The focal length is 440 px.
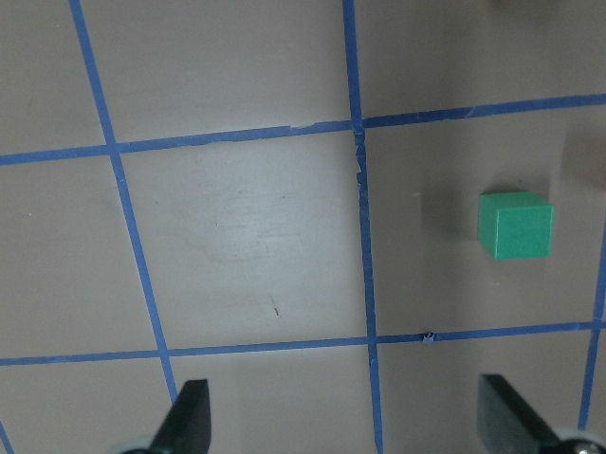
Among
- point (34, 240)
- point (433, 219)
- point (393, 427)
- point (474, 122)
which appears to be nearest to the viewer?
point (474, 122)

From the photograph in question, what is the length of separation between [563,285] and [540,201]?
0.12 metres

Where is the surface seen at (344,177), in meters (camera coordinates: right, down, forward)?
(0.041, -0.048, 0.429)

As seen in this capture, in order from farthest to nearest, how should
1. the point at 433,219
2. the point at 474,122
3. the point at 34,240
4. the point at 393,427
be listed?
the point at 393,427 > the point at 34,240 > the point at 433,219 > the point at 474,122

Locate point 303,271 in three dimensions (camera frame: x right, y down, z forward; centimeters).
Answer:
(0.1, 4.7, 46.5)

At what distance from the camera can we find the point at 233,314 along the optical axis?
0.49m

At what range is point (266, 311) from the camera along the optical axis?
0.48 metres

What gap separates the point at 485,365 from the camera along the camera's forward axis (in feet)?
1.61

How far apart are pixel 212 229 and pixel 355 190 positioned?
15.1cm

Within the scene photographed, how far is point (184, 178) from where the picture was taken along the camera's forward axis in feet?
1.44

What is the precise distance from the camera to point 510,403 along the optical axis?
4.82 inches

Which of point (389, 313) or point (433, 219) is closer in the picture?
point (433, 219)

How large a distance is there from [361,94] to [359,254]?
0.16 m

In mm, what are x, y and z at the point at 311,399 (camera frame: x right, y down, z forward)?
(10, 205, 521)

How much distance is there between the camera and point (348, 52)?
1.282 feet

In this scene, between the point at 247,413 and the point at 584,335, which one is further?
the point at 247,413

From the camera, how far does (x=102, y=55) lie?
1.321 ft

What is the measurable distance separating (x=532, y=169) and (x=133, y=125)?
383mm

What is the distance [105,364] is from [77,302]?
0.276 feet

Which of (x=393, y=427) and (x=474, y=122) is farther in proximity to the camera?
(x=393, y=427)

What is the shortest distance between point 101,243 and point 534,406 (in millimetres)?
521

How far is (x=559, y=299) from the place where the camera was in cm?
46.0

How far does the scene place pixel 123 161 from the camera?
1.429 ft
